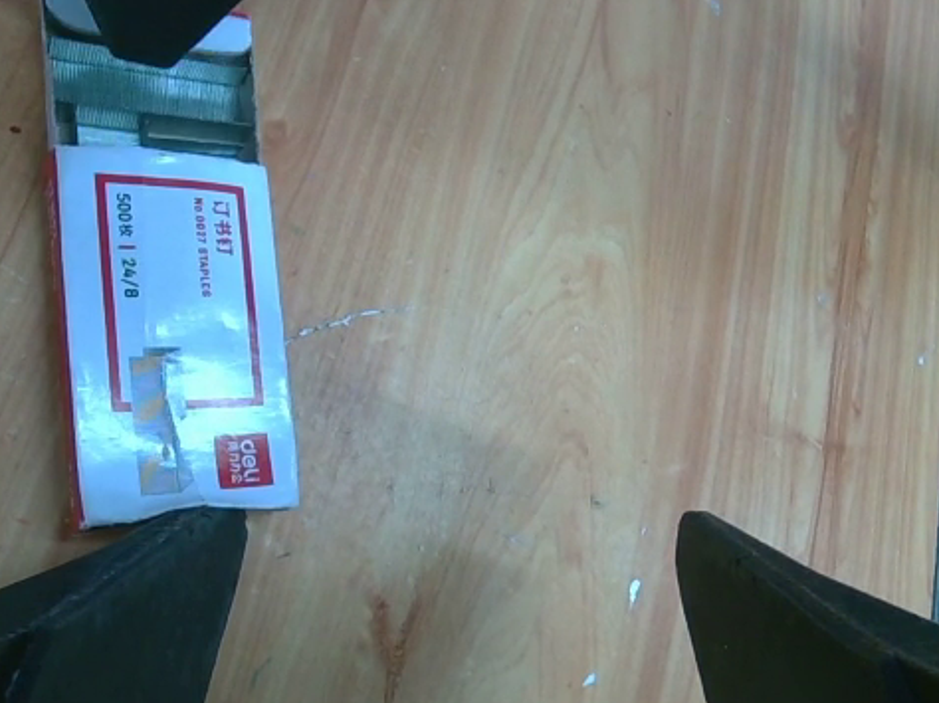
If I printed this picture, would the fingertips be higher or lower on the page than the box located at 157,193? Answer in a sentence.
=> In the picture, the fingertips appear lower than the box located at 157,193.
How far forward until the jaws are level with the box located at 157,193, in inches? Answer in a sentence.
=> Ignoring sideways offset, the box located at 157,193 is ahead of the fingertips along the gripper's pointing direction by 1.6 inches.
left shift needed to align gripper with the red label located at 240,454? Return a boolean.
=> true
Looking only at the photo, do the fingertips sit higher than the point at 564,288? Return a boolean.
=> False.
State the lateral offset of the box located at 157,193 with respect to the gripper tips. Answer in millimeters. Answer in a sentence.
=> Measured left/right from the fingertips, the box located at 157,193 sits 54 millimeters left.
